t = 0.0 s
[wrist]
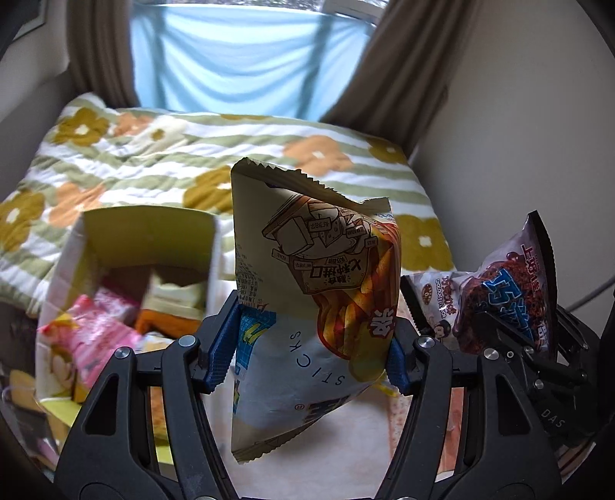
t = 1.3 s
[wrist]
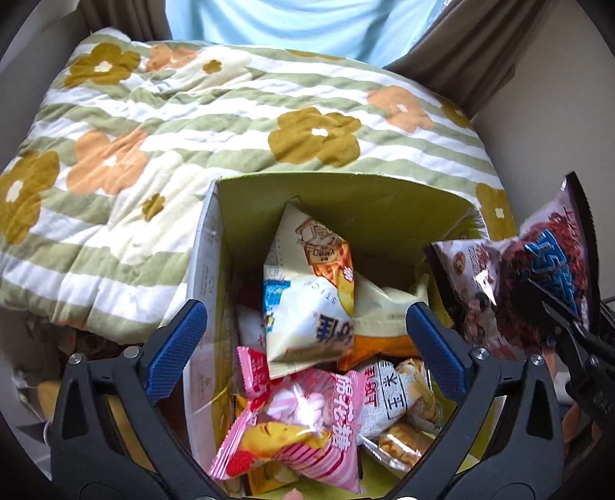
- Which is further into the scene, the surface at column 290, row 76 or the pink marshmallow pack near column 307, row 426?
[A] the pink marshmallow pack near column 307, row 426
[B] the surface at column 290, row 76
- B
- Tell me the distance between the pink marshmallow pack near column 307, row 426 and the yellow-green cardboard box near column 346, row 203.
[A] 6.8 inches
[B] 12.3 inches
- A
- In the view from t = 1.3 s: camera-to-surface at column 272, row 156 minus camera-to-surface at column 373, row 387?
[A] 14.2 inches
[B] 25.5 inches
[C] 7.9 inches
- A
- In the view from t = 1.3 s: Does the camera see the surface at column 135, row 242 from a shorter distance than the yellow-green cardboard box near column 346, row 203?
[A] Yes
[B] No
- B
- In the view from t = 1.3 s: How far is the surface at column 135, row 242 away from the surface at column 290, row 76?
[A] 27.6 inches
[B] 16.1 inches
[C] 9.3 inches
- A
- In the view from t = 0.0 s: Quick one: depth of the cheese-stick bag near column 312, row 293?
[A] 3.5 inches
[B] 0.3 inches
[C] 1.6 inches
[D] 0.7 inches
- A
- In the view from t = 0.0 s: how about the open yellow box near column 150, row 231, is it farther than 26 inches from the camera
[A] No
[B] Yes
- A
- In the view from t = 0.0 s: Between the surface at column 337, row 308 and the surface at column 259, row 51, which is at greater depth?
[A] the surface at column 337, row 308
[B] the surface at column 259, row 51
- B
